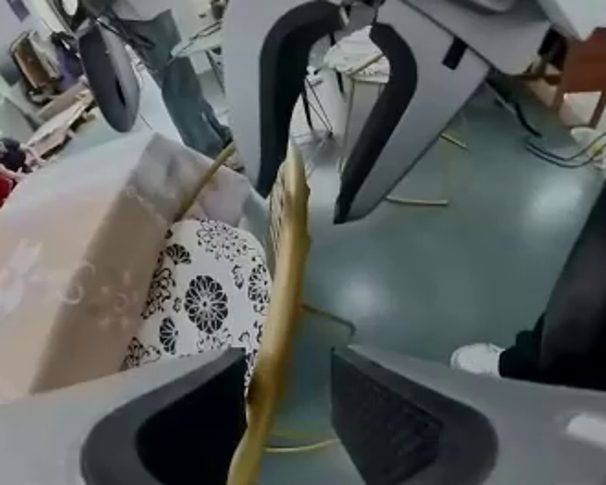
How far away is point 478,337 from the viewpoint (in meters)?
0.734

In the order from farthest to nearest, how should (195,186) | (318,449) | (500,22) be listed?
(318,449) → (195,186) → (500,22)

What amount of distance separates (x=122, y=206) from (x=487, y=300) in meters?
0.962

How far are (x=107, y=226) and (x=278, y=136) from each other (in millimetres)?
353

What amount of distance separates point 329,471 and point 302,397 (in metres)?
0.235

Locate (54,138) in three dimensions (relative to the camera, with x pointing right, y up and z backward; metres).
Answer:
(-3.011, 1.190, -2.492)

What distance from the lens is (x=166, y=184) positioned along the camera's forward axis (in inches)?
18.02

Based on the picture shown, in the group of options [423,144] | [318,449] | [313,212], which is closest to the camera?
[423,144]

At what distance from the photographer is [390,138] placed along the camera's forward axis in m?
0.108

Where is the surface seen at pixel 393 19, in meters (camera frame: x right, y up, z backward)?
(0.034, 0.079, -0.079)

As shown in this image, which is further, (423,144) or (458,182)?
(458,182)

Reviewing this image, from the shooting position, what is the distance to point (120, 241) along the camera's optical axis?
0.368 metres

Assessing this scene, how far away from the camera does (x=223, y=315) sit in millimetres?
423

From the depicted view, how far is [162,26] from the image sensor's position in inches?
30.13

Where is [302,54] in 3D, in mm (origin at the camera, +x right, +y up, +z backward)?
(0, 86, -109)

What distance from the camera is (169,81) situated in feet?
3.155

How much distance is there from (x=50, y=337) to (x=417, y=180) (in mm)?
1160

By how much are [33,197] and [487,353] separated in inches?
47.44

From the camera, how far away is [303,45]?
10.3 centimetres

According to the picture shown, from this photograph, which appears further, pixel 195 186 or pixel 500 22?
pixel 195 186

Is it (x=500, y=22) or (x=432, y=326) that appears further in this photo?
(x=432, y=326)

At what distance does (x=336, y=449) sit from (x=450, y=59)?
3.052ft

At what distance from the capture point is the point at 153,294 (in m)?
0.481
